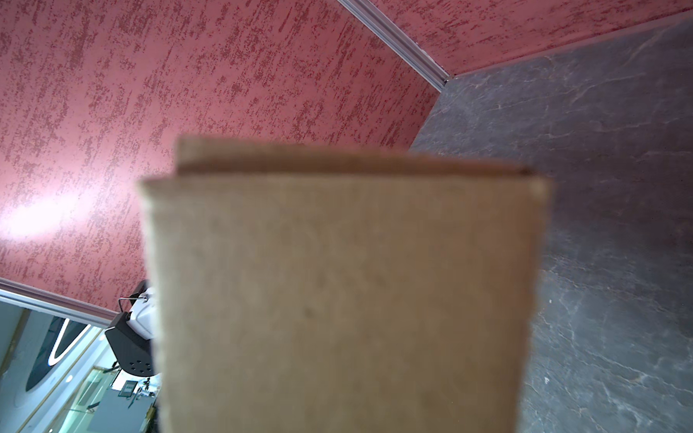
Which is nearer in depth, the surface at (586, 125) or the surface at (48, 134)? The surface at (586, 125)
Which is nearer in depth, the surface at (370, 63) or the surface at (514, 50)? The surface at (514, 50)
Which is nearer in depth, the surface at (397, 42) or the surface at (637, 0)? The surface at (637, 0)
